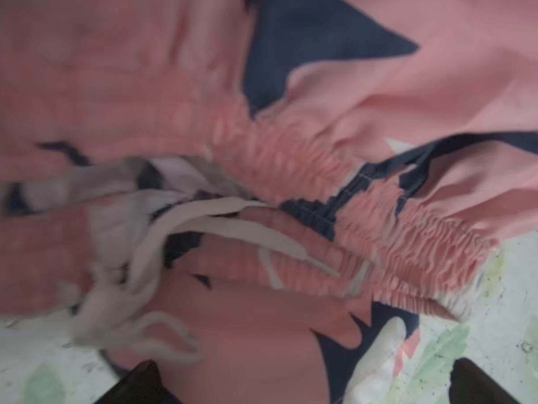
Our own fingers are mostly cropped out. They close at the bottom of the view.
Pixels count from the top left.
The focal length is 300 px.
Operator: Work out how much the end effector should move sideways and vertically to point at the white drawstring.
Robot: 0.061m left, 0.017m up
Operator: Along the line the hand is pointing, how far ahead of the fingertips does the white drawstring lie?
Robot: About 0.006m
